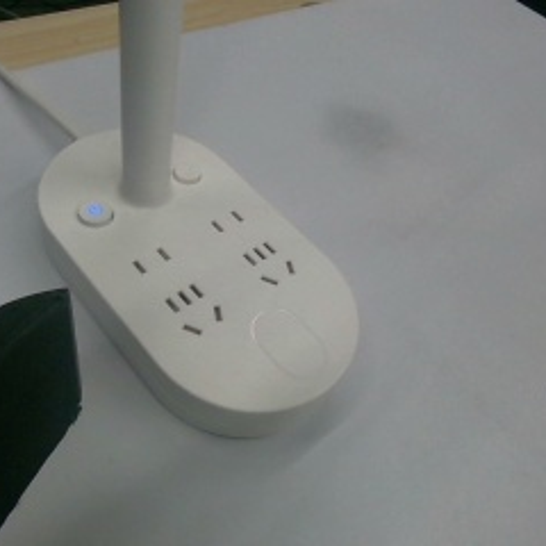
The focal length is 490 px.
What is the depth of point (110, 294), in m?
0.204
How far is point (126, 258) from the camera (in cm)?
21.6
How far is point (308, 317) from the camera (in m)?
0.217
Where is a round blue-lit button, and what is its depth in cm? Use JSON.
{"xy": [96, 212], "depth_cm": 22.6}
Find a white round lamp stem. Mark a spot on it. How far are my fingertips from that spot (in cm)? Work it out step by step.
Where the fingertips would meet: pixel (313, 301), depth ≈ 11.2 cm
White round lamp stem: pixel (139, 167), depth ≈ 21.8 cm
Ahead = object depth - fingertip depth = 21.8 - 11.2 = 10.6 cm
Right of the fingertips ≈ -6.6 cm
Down from the fingertips ≈ -5.3 cm
Total distance = sqrt(ahead^2 + right^2 + down^2) = sqrt(10.6^2 + (-6.6)^2 + (-5.3)^2) = 13.6 cm
